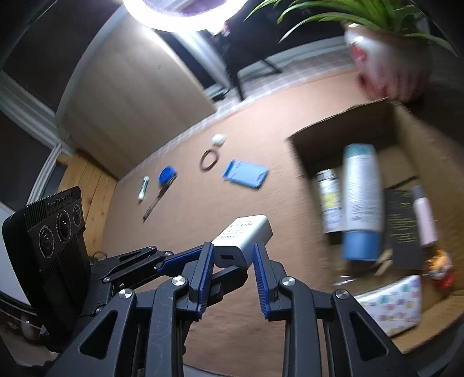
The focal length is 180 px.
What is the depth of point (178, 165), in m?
0.434
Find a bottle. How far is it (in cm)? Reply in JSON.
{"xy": [363, 192], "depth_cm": 15.3}
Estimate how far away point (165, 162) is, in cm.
48.2
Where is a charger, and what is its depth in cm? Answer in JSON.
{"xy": [234, 244], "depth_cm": 12.3}
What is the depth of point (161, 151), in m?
0.542
